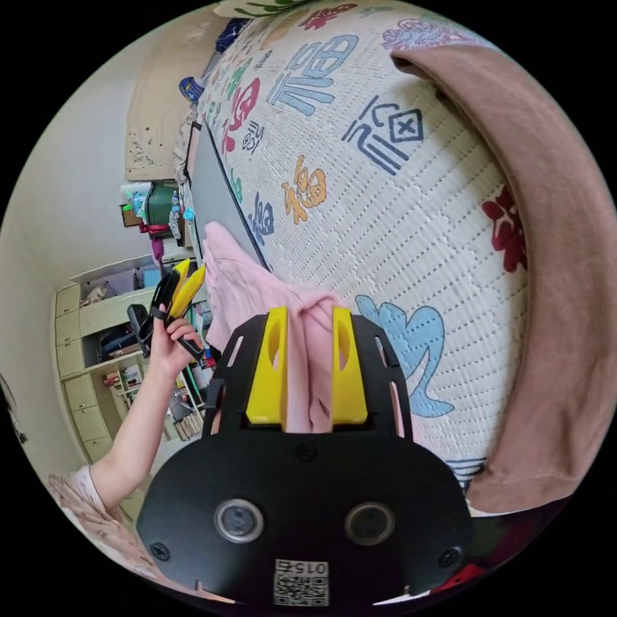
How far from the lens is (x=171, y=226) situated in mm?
1746

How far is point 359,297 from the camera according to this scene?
0.20 meters

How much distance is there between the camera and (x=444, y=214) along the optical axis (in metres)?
0.11

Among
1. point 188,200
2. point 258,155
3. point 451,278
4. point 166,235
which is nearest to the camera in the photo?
point 451,278

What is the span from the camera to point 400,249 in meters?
0.15

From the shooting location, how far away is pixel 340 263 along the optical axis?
0.20 meters

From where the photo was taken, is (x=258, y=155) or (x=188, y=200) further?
(x=188, y=200)

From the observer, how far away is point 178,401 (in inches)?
97.77

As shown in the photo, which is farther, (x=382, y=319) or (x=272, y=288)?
(x=272, y=288)

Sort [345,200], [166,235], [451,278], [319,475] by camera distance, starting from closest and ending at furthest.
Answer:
[319,475] → [451,278] → [345,200] → [166,235]

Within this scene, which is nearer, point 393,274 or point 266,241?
point 393,274

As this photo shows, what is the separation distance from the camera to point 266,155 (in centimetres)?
24.4

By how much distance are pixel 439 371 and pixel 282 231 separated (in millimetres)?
277

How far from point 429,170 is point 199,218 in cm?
106.8

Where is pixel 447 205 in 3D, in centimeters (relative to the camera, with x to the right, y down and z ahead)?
(10.8, -8.5, 10.4)

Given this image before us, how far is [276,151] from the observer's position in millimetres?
224

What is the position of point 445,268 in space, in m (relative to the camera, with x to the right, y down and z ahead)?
(0.109, -0.037, 0.120)

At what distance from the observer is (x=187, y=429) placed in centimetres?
226.6

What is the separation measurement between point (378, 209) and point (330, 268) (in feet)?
0.29

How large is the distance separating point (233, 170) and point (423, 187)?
455mm

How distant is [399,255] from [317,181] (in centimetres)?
13.5

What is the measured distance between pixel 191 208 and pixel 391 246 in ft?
5.08

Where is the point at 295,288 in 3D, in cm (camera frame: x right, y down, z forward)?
(-2.2, -3.9, 27.3)
